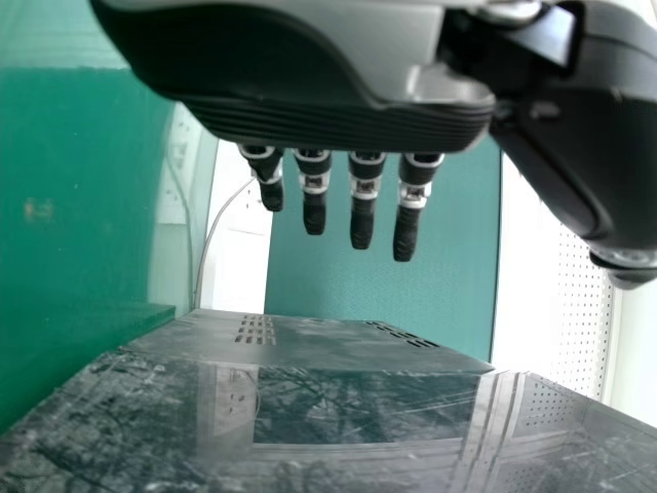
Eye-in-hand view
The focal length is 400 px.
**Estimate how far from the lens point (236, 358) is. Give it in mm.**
225

